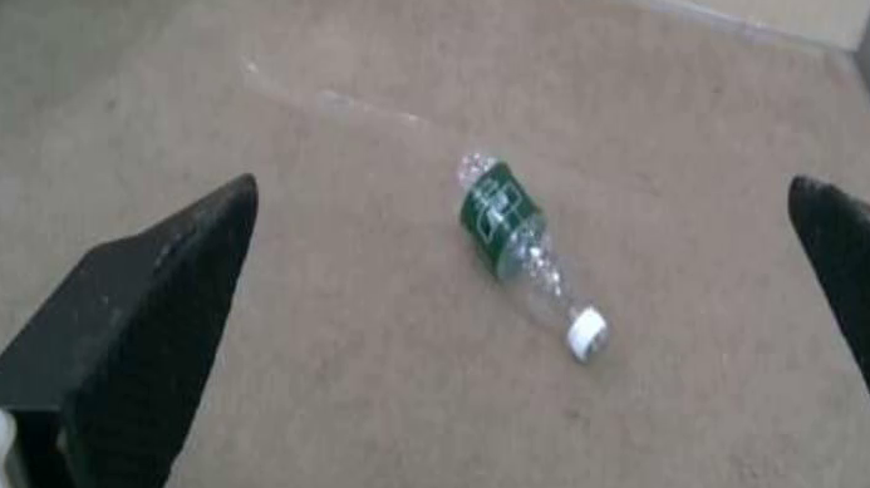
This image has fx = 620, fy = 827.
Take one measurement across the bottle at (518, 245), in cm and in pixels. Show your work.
True size ≈ 23.2 cm
Opposite edges: (464, 156), (587, 360)
Size in pixels = sqrt((587 - 464)^2 + (360 - 156)^2) = 238 px
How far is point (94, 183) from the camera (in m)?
0.57
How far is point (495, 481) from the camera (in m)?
0.42
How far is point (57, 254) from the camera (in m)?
0.51
